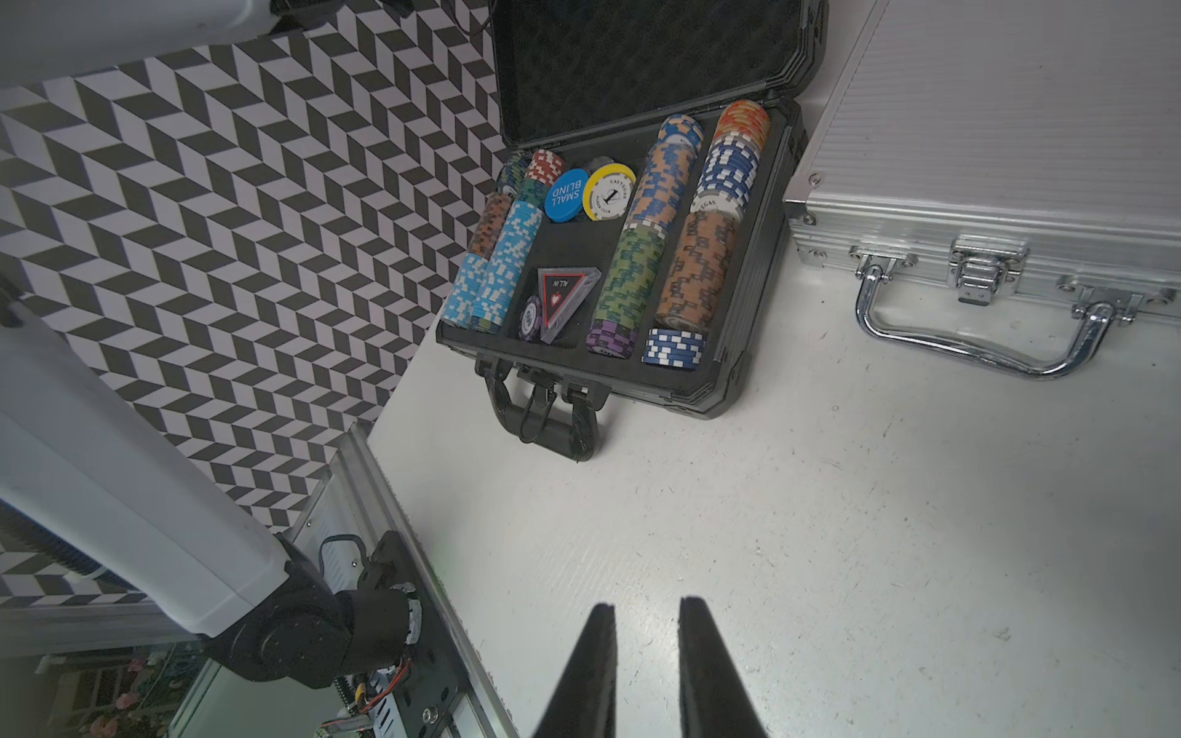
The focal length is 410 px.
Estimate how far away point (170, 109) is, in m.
0.356
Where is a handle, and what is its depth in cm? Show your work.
Location: (572, 439)
Edges: (522, 441), (547, 374)
Apparent size = √((547 − 522)² + (441 − 374)²) = 72 px
True size ≈ 5.8 cm
Distance from the camera = focal length × true size / apparent size = 410 × 5.8 / 72 = 33.0 cm
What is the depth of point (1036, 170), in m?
0.180
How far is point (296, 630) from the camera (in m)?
0.280
